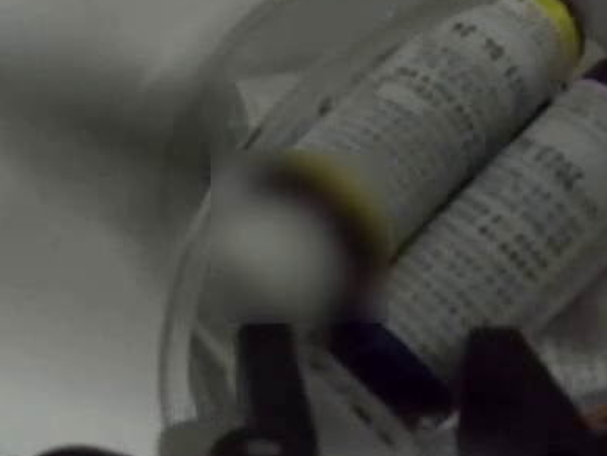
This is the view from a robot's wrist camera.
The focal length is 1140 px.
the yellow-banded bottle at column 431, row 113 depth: 7.1 in.
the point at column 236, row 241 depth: 6.7 in.
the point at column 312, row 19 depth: 8.9 in.
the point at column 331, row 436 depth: 6.8 in.
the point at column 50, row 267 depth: 9.1 in.
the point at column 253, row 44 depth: 8.9 in.
